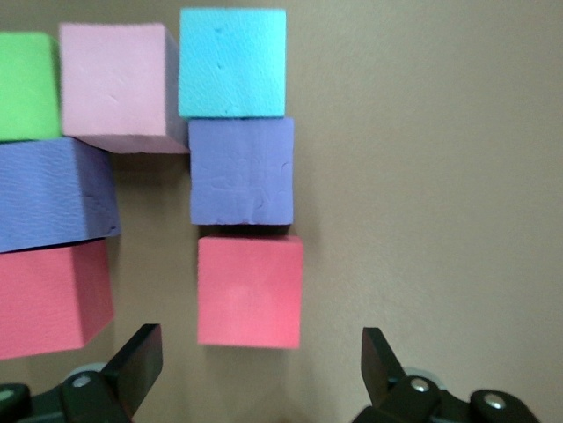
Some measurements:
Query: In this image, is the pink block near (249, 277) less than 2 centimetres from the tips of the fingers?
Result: nope
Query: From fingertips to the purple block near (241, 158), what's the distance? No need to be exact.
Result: 10 centimetres
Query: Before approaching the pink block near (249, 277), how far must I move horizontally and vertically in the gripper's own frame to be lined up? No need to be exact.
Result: 1 centimetre left, 3 centimetres up
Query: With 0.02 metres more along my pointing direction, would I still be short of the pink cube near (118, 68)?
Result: yep
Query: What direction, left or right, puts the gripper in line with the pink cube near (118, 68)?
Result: left
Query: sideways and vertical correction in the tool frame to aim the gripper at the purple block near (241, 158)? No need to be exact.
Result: 1 centimetre to the left, then 9 centimetres up
